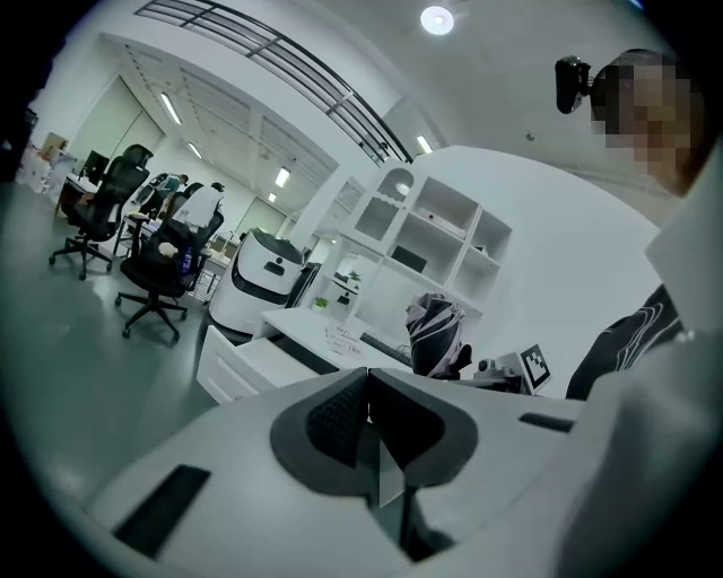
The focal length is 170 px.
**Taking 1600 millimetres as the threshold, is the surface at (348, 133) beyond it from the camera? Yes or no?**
yes

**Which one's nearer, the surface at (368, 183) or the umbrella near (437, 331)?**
The umbrella near (437, 331) is closest.

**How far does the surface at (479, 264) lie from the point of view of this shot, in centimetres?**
I'd estimate 101.9 centimetres.

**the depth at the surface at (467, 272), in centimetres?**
About 113.7 centimetres from the camera.

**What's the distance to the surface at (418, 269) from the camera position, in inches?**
That's 37.8 inches.

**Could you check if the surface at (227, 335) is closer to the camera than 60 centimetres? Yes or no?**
no

